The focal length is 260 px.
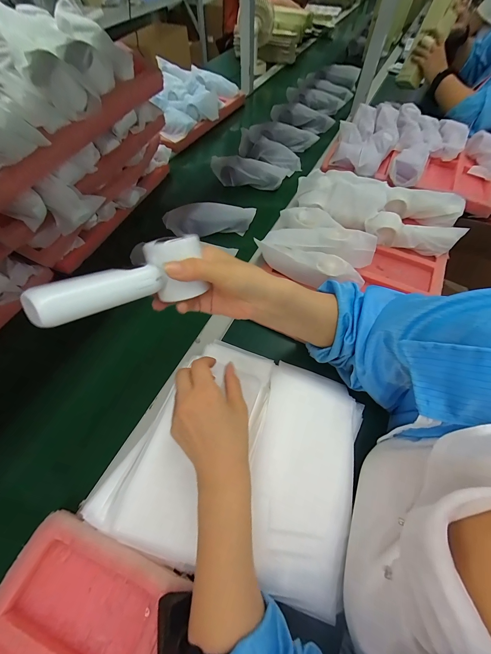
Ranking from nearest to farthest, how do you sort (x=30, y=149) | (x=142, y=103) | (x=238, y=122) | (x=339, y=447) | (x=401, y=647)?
(x=401, y=647), (x=339, y=447), (x=30, y=149), (x=142, y=103), (x=238, y=122)

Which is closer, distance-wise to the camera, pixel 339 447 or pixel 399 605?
pixel 399 605

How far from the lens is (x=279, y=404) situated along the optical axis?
36.9cm

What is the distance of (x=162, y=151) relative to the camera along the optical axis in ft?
2.304

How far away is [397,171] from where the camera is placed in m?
0.652

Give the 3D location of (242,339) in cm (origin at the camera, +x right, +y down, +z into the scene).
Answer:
(-0.5, 2.1, 45.4)

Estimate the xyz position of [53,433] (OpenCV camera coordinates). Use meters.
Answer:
(-0.323, 0.179, 0.439)

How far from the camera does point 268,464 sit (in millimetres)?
337

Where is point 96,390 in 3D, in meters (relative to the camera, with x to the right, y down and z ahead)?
(-0.288, 0.123, 0.505)

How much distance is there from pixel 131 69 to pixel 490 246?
1.390 m

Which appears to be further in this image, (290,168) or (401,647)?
(290,168)

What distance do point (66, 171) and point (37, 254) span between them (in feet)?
0.553

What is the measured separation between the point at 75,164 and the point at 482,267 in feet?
5.015

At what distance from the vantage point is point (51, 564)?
30.0 centimetres

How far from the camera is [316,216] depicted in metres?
0.534

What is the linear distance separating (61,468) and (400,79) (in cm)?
154.8

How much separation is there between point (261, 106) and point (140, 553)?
1.514m

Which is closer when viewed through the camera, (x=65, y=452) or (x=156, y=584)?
(x=156, y=584)

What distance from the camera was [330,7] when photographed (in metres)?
1.626

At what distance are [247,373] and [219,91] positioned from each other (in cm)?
104.4

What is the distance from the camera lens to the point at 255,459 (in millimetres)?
338

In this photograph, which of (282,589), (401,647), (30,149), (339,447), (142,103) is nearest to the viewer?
(401,647)

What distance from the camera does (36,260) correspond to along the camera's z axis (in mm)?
510
